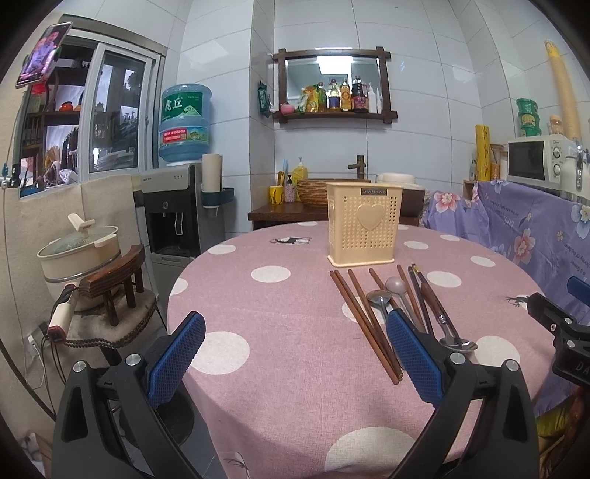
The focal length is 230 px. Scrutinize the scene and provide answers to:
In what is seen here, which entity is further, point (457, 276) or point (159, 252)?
point (159, 252)

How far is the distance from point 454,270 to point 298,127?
1.276 m

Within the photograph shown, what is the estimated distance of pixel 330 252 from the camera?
45.9 centimetres

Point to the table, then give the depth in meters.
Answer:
(258,332), 0.249 meters

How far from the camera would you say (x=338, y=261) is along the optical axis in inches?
16.68

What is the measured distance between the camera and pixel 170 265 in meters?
0.980

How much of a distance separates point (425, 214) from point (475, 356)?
34.52 inches

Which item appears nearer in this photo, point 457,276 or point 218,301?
point 218,301

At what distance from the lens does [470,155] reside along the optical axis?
1.096 metres

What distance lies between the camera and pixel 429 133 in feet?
3.719

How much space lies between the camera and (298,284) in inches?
14.24

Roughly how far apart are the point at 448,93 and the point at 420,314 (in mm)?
1597

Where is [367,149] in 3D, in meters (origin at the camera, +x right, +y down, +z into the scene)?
(0.445, -0.610, 1.267)

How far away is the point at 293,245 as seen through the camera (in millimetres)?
555

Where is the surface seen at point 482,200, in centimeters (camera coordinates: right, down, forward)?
(105.3, -26.1, 92.9)

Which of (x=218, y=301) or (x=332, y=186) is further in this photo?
(x=332, y=186)

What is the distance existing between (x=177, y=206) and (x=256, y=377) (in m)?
0.900

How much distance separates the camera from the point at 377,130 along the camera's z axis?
1.215m
